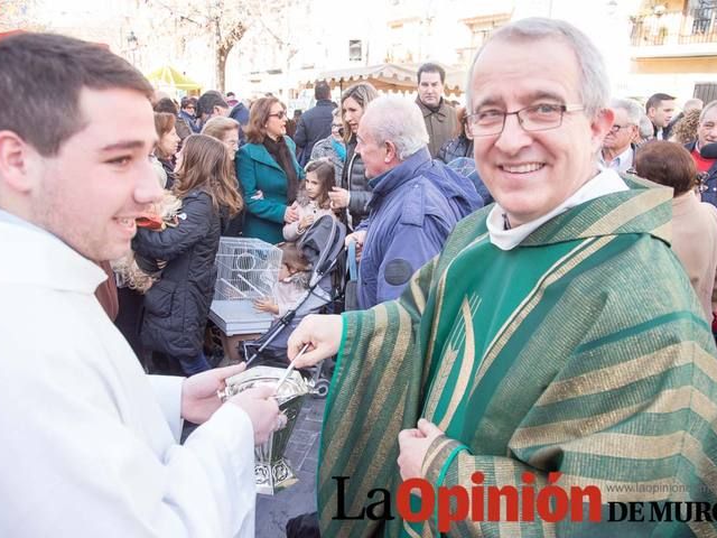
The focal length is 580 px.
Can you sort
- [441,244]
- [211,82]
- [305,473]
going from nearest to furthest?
[441,244] → [305,473] → [211,82]

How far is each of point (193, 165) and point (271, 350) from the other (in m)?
1.48

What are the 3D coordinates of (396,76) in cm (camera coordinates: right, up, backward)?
(80, 412, -1248)

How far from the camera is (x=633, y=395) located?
122cm

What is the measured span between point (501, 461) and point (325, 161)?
4.16 metres

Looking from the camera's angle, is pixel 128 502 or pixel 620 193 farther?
pixel 620 193

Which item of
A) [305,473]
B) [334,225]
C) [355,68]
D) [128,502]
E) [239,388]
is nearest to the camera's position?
[128,502]

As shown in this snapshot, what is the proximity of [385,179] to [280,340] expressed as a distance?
5.90 feet

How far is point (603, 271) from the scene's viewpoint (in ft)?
4.44

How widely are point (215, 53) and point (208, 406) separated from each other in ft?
80.7

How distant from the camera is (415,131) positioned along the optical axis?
3.18 m

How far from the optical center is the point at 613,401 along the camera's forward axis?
4.06 feet

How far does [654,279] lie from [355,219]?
379 cm

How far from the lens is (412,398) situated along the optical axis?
73.6 inches

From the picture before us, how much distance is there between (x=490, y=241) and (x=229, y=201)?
2.87m

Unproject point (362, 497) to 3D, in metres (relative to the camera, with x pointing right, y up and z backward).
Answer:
(0.01, -0.82, -2.10)

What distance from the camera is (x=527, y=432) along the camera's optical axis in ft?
4.38

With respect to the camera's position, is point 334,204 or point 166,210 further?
point 334,204

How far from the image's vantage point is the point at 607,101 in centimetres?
156

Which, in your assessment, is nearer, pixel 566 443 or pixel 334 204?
pixel 566 443

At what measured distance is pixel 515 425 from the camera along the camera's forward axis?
139cm

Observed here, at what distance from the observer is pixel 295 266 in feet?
15.9

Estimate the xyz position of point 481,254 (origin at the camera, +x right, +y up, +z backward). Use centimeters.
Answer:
(38, 4, -181)
